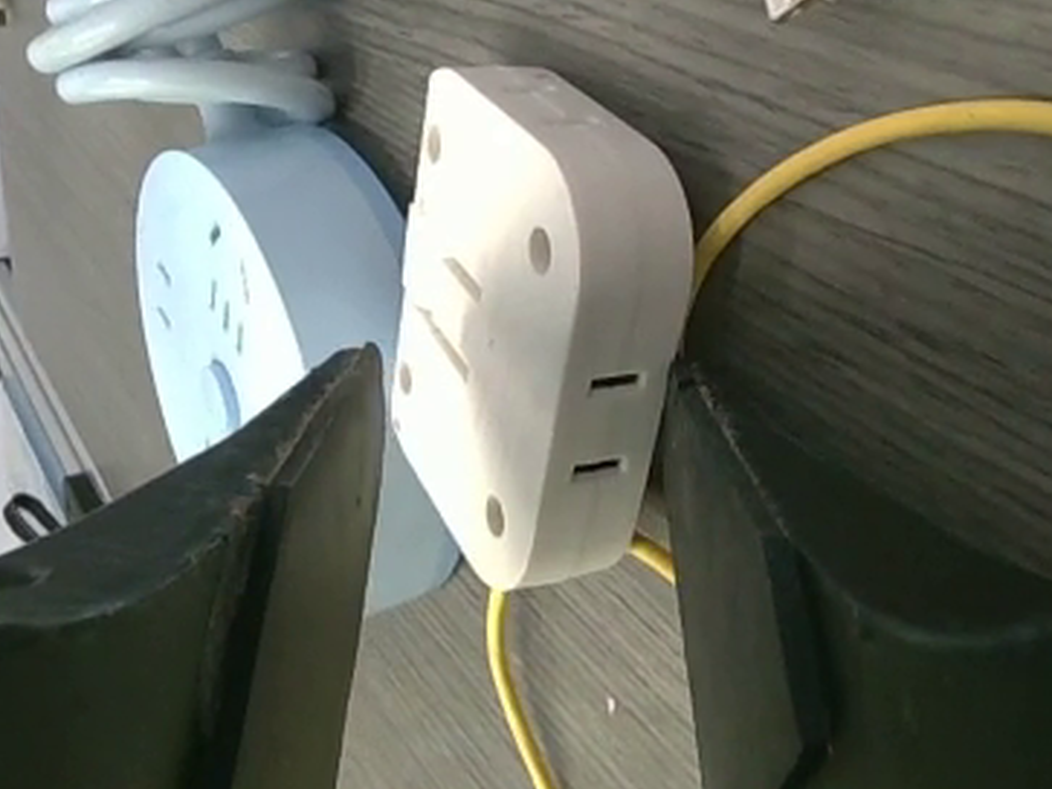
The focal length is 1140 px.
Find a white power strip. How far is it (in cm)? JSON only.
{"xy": [549, 239], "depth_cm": 13.9}
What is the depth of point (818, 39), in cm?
12.4
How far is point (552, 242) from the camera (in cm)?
13.4
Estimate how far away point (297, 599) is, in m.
0.10
